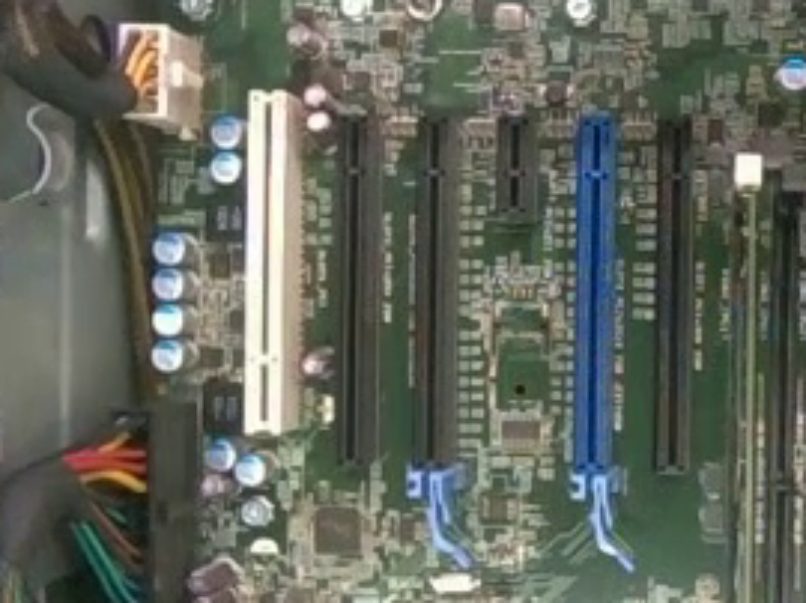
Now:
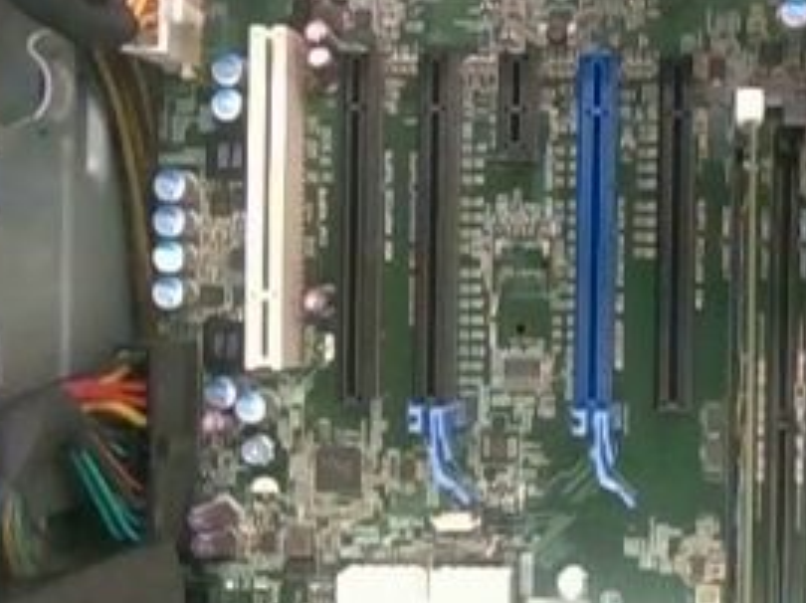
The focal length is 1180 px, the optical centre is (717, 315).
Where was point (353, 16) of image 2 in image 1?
[352, 78]
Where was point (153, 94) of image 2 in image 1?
[152, 156]
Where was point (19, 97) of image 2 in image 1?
[18, 170]
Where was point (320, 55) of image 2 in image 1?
[319, 119]
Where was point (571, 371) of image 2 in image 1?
[570, 433]
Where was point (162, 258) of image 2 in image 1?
[162, 321]
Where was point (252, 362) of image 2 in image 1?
[251, 427]
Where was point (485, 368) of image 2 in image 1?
[484, 430]
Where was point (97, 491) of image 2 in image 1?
[96, 560]
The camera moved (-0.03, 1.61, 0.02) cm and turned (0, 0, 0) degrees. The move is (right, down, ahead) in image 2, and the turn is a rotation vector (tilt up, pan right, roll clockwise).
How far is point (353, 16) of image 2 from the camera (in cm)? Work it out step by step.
In image 1: (352, 78)
Lens distortion: small
With the camera's turn undone = (352, 78) rotated by (0, 0, 0) degrees = (352, 78)
Shift in y = 78 - 16 = 62 px
Pixels from centre = 78 - 315 = -237 px
Depth = (focal length * move down - pixels from centre * move ahead) / shift = (1180 * 1.61 - (-237) * 0.02) / 62 = (1899.8 - (-4.74)) / 62 = 1904.54 / 62 = 30.7 cm
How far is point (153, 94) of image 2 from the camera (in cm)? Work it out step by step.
In image 1: (152, 156)
Lens distortion: small
With the camera's turn undone = (152, 156) rotated by (0, 0, 0) degrees = (152, 156)
Shift in y = 156 - 94 = 62 px
Pixels from centre = 156 - 315 = -159 px
Depth = (focal length * move down - pixels from centre * move ahead) / shift = (1180 * 1.61 - (-159) * 0.02) / 62 = (1899.8 - (-3.18)) / 62 = 1902.98 / 62 = 30.7 cm
